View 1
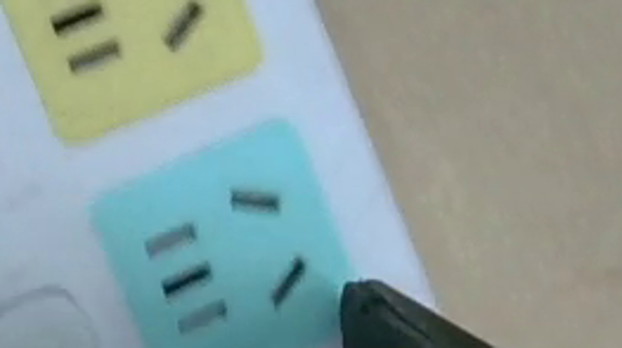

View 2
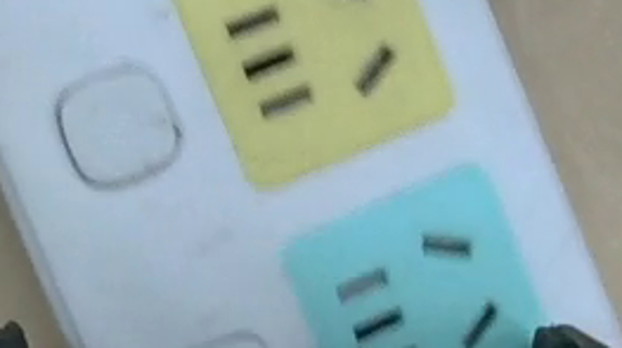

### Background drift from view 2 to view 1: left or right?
left

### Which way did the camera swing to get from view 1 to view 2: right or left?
left

